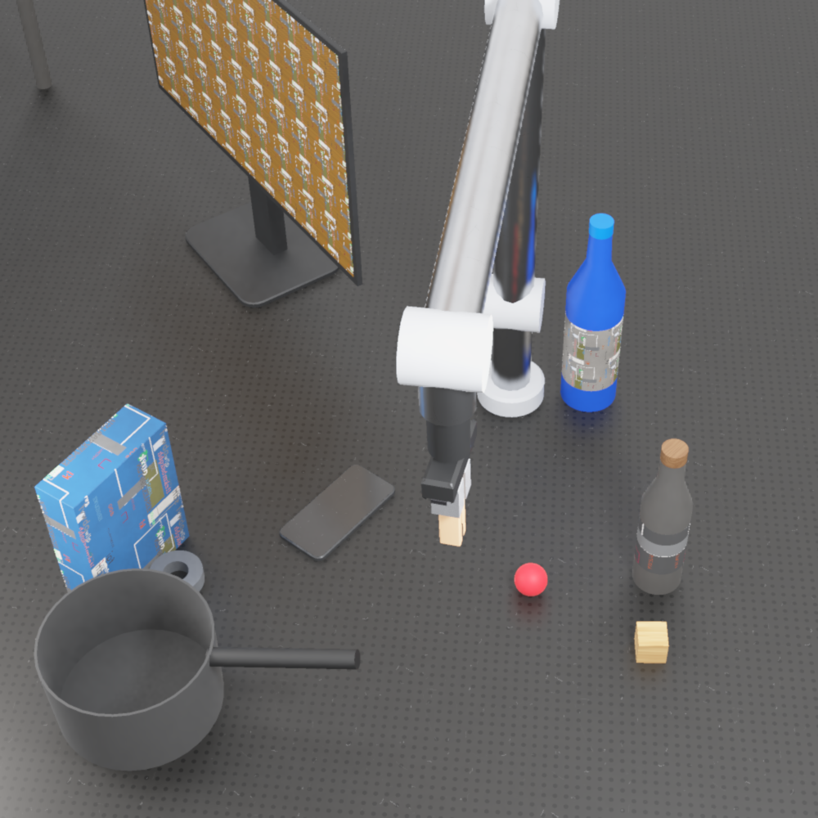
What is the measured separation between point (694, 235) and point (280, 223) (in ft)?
2.079

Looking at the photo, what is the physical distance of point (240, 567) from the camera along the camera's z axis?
1.878 metres

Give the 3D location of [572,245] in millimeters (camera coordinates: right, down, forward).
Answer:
(250, -250, 2297)

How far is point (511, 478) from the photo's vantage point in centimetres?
196.9

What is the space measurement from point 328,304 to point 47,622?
719mm

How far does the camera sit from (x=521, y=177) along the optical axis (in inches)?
70.23

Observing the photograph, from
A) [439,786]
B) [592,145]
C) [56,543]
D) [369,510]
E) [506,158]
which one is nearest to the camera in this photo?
[506,158]

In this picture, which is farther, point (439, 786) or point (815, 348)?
point (815, 348)

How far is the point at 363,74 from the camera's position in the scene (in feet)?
8.659

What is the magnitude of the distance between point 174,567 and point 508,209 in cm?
60.6

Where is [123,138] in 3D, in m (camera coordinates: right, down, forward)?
(-0.482, -0.456, 2.526)

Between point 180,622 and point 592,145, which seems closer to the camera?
point 180,622

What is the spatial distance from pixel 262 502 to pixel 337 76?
553 mm

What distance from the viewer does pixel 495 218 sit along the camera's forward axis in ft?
4.638

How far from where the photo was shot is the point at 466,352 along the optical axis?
1.298 m

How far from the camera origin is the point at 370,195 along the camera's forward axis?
7.870 ft

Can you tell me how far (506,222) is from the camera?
6.014 feet
